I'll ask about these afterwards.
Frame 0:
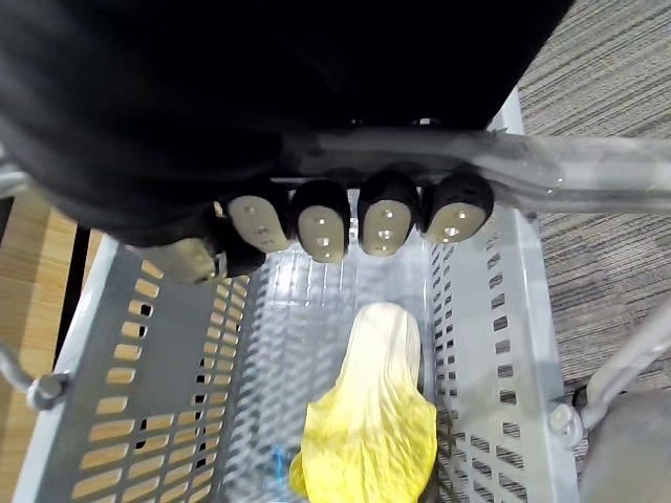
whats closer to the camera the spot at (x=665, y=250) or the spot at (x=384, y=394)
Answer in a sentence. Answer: The spot at (x=384, y=394) sits closer.
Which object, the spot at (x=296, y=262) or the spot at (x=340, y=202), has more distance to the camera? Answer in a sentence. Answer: I'd go with the spot at (x=296, y=262).
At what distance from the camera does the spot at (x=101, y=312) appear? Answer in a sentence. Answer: It's 16.1 cm away.
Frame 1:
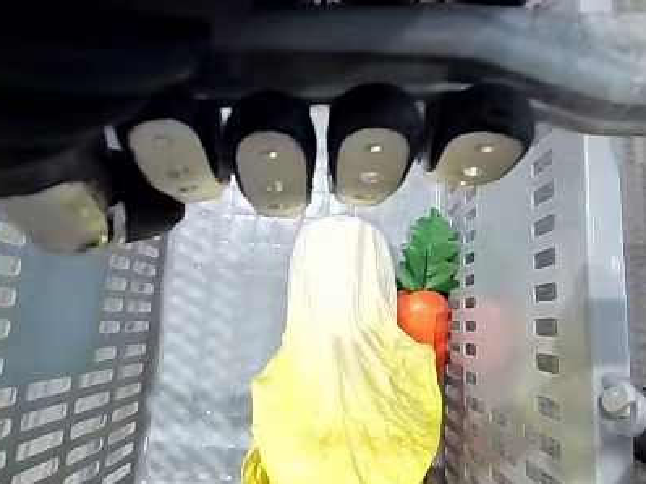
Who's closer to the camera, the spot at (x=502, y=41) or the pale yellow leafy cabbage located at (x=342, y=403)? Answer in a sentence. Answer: That's the spot at (x=502, y=41).
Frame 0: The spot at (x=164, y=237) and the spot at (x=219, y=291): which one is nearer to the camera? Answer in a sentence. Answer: The spot at (x=164, y=237) is in front.
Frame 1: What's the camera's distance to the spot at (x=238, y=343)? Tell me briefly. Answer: Close to 35.2 cm.
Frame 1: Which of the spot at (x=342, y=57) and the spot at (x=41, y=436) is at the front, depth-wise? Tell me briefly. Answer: Going with the spot at (x=342, y=57).
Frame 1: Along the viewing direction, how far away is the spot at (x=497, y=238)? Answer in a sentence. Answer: It's about 27.5 cm away.
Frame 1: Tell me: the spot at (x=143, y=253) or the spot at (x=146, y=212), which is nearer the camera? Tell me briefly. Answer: Looks like the spot at (x=146, y=212).
